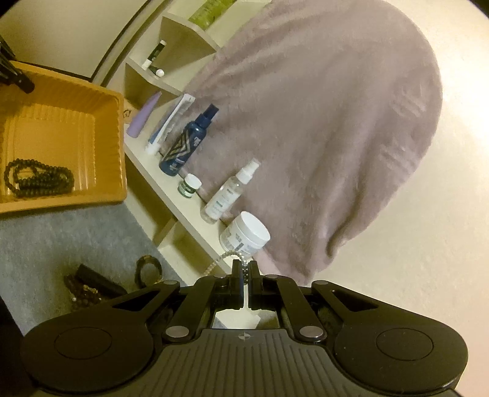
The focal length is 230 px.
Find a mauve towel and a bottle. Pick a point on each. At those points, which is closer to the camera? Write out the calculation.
Mauve towel: at (328, 91), depth ~ 32.5 cm
Bottle: at (229, 192), depth ~ 36.3 cm
Depths: 32.5 < 36.3
Closer to the camera: mauve towel
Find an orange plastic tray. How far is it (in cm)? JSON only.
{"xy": [68, 123], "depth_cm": 30.8}
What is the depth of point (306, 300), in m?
0.081
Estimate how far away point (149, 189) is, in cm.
51.9
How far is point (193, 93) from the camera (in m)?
0.409
